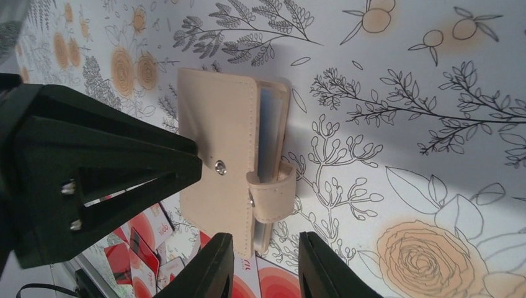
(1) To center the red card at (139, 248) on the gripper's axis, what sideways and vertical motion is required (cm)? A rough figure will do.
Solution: left: 14 cm, down: 15 cm
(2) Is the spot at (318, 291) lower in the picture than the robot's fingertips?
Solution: yes
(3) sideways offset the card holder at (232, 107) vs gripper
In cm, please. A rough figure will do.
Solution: left: 2 cm
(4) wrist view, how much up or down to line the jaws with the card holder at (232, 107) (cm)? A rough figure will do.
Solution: up: 3 cm
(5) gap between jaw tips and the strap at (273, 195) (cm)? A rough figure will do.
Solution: 4 cm
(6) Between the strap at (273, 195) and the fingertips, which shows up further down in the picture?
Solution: the fingertips
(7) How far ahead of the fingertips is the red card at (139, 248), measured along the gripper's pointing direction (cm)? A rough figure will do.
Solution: 14 cm
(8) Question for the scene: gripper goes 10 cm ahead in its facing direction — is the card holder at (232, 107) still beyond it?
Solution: no
